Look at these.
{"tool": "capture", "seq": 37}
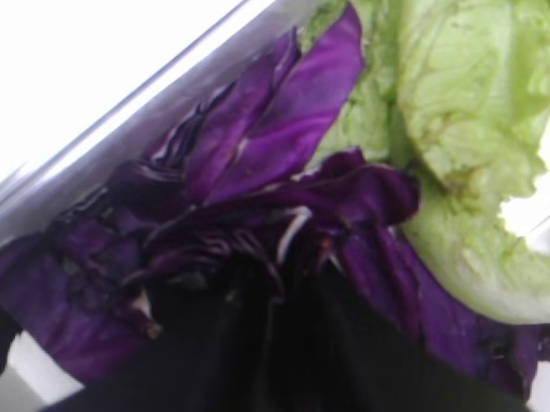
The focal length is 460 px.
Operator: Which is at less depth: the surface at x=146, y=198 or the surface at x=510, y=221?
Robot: surface at x=146, y=198
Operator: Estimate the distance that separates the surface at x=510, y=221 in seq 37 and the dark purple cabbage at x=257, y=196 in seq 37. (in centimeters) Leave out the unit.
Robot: 7.5
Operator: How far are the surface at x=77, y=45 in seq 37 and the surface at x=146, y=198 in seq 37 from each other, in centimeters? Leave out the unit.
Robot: 4.8
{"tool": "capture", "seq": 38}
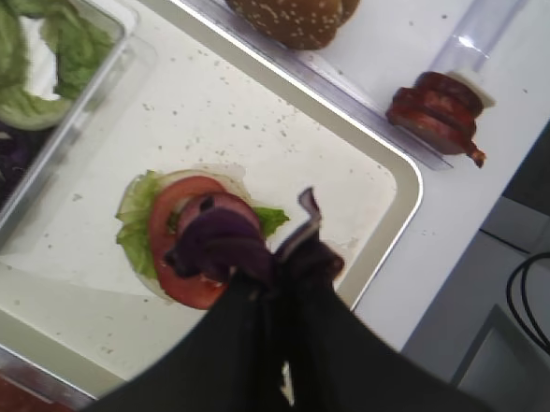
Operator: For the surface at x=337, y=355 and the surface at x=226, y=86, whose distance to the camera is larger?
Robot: surface at x=226, y=86
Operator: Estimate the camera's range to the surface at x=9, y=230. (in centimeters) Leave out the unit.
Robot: 31.7
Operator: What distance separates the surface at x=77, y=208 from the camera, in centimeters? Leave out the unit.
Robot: 32.5
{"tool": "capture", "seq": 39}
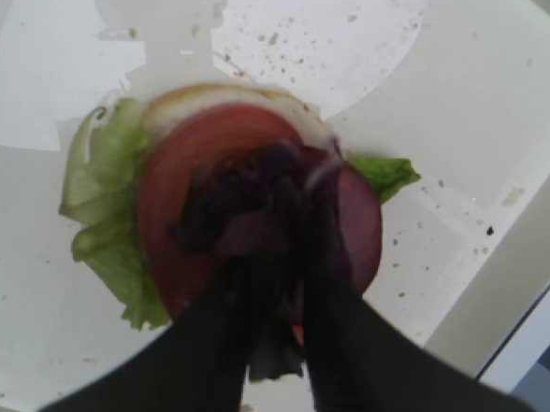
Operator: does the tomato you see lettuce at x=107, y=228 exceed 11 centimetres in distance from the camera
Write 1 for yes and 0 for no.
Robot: 1
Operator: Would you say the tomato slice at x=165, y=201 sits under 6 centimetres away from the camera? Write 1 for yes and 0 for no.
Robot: 0
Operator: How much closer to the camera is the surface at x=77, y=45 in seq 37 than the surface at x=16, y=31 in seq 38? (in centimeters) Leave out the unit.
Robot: 18.1
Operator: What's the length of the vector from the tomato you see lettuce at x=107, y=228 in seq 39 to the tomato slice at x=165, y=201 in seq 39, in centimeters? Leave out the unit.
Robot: 2.1
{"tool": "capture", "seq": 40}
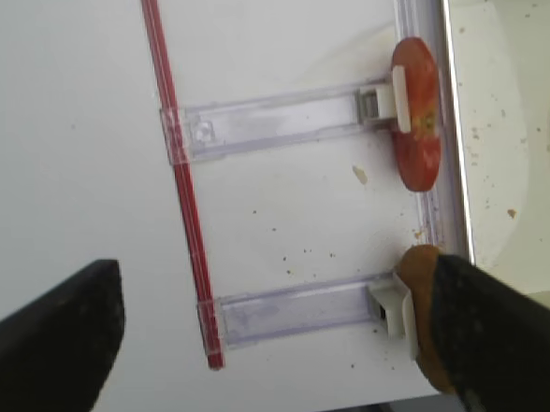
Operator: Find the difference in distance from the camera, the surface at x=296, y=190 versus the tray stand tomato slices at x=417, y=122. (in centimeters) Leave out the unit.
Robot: 5.8
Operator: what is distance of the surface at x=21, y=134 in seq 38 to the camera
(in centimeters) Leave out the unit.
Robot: 30.8
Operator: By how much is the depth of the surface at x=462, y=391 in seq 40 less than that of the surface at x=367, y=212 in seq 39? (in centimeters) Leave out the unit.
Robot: 4.4
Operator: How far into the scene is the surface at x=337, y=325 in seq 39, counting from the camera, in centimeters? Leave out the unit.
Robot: 8.4
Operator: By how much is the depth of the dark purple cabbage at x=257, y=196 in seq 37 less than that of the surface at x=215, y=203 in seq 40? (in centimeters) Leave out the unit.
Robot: 21.0
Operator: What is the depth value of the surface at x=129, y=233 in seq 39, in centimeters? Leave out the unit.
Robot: 13.8
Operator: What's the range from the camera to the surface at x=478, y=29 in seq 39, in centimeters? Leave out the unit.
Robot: 16.1
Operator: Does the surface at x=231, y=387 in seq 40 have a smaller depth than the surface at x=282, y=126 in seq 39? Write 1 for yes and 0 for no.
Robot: 0
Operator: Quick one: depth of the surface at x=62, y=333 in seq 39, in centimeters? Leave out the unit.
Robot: 17.8
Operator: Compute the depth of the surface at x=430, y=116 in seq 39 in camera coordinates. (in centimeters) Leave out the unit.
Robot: 17.1
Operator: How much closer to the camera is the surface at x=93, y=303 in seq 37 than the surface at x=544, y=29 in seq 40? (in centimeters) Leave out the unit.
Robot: 19.0
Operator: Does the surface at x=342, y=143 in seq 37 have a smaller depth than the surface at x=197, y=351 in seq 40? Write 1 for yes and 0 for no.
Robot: 1
